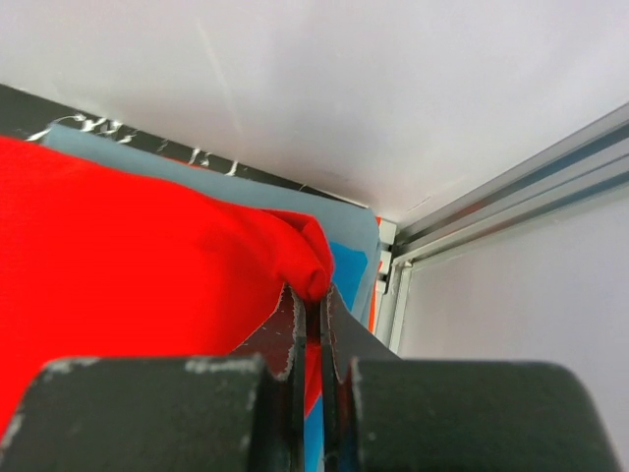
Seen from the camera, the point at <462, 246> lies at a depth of 31.1 centimetres.
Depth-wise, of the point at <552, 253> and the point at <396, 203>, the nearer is the point at <552, 253>.
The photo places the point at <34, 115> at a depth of 29.7 centimetres.
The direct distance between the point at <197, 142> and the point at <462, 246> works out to 23.1 centimetres.
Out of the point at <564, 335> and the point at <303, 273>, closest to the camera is the point at <303, 273>.
